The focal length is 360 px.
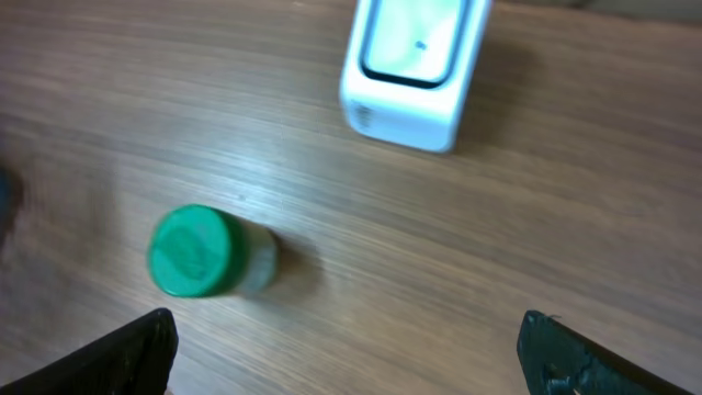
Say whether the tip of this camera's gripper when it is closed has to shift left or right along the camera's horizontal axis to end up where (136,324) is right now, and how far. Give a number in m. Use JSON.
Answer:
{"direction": "left", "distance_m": 0.048}

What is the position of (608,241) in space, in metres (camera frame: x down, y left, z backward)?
(0.034, -0.193, -0.261)

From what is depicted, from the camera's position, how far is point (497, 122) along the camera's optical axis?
11.85 inches

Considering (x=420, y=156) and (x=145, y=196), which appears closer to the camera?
(x=420, y=156)

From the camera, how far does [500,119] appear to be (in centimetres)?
30.1

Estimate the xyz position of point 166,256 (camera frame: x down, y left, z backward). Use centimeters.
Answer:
(4.2, 12.7, -24.8)

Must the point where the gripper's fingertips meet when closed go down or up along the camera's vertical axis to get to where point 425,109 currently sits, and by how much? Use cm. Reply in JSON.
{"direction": "up", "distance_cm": 9.8}

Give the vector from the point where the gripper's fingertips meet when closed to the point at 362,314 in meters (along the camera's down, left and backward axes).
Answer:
(0.061, -0.012, -0.195)

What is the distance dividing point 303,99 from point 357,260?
166 mm

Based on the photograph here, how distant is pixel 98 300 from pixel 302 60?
315 mm

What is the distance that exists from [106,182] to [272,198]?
0.199 metres

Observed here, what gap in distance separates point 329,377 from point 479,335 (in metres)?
0.122

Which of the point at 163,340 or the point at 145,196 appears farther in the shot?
the point at 145,196

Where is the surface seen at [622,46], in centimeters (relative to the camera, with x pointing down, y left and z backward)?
(-12.5, -22.8, -29.2)

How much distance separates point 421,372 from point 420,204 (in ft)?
0.429

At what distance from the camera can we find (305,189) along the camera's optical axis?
327 millimetres

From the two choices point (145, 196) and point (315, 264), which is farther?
point (145, 196)

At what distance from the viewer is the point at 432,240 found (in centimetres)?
29.1

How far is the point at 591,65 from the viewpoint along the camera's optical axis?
294 mm

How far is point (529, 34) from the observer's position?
1.027 ft

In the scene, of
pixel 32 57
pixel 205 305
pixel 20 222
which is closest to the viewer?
pixel 205 305

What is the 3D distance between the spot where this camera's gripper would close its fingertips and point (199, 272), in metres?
0.177

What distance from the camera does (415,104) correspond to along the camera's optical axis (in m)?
0.257

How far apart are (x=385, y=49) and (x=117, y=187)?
31.4cm

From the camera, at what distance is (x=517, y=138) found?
29.4 cm

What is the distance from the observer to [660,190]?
26.1cm

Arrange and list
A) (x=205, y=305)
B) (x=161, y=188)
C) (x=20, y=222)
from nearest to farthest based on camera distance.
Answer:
(x=205, y=305) < (x=161, y=188) < (x=20, y=222)
